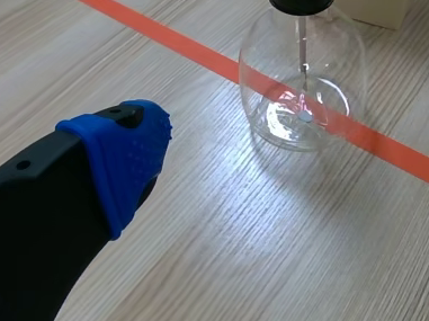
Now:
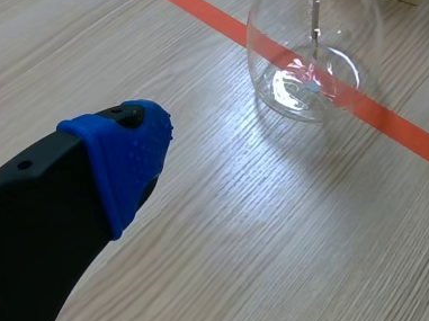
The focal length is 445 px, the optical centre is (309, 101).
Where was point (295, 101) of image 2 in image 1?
[289, 132]
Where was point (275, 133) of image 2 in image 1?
[272, 164]
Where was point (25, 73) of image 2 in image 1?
[23, 125]
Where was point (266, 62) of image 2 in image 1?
[258, 96]
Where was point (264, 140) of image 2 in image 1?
[262, 172]
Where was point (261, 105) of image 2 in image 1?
[257, 138]
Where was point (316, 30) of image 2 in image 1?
[305, 65]
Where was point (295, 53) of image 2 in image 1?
[286, 85]
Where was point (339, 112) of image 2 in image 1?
[332, 139]
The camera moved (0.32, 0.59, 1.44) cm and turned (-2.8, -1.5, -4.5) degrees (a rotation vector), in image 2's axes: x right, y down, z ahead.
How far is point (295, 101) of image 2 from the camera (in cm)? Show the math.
Same point in image 1: (289, 132)
Lens distortion: small
With the camera's turn undone = (289, 132) rotated by (2.8, 1.5, 4.5) degrees = (299, 109)
Shift in y = 109 − 101 = 8 px, too small to triangulate
Depth by eye ≈ 30.3 cm
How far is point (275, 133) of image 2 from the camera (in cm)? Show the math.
Same point in image 1: (272, 164)
Lens distortion: small
With the camera's turn undone = (272, 164) rotated by (2.8, 1.5, 4.5) degrees = (280, 139)
Shift in y = 139 − 133 = 6 px, too small to triangulate
Depth by eye ≈ 31.7 cm
